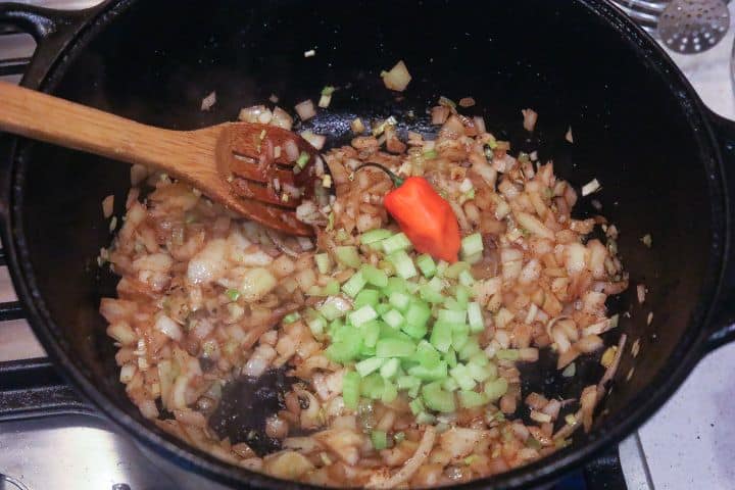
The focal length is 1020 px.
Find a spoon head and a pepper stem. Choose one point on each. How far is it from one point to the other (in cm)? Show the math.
Spoon head: at (266, 174), depth: about 46.2 cm
Pepper stem: at (388, 172), depth: about 49.0 cm
Gap across the image: about 5.6 cm
Depth gap = 49.0 - 46.2 = 2.8 cm
Distance = sqrt(gap across the image^2 + depth gap^2) = sqrt(5.6^2 + 2.8^2) = 6.3 cm
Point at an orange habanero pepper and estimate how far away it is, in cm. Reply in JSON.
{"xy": [423, 215], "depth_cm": 45.9}
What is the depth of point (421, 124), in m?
0.517
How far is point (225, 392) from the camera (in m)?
0.450
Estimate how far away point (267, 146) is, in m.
0.461
